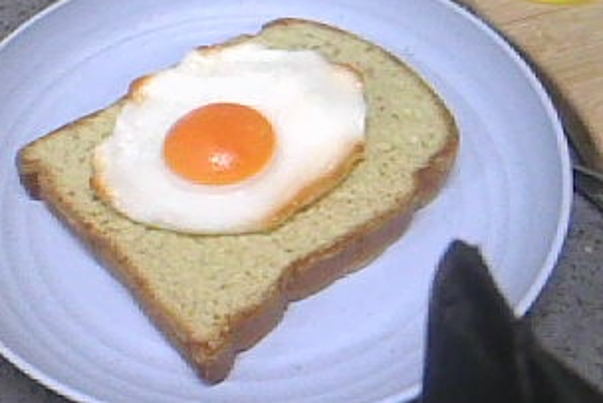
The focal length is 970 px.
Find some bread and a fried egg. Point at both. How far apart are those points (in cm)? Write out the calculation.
Bread: pixel (217, 292), depth ~ 31.1 cm
Fried egg: pixel (225, 139), depth ~ 33.8 cm
Offset in the image plane ~ 4.9 cm
Depth offset = 33.8 - 31.1 = 2.7 cm
Distance = sqrt(offset in the image plane**2 + depth offset**2) = sqrt(4.9**2 + 2.7**2) = 5.6 cm
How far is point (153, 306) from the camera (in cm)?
31.4
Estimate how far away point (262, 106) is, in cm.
35.2
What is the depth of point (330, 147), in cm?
33.8
